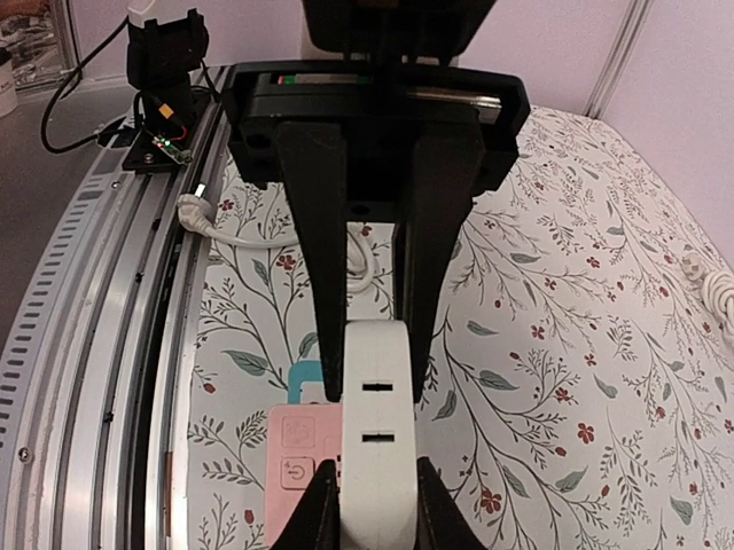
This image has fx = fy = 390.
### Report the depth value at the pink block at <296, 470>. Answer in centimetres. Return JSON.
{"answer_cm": 13.0}

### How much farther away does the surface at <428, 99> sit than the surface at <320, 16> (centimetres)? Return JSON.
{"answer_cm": 3.5}

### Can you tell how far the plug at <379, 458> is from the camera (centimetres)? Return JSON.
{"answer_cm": 7.7}

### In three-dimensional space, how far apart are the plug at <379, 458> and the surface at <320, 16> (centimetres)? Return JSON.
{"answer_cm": 9.8}

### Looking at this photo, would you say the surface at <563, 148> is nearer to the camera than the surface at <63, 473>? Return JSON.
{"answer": false}

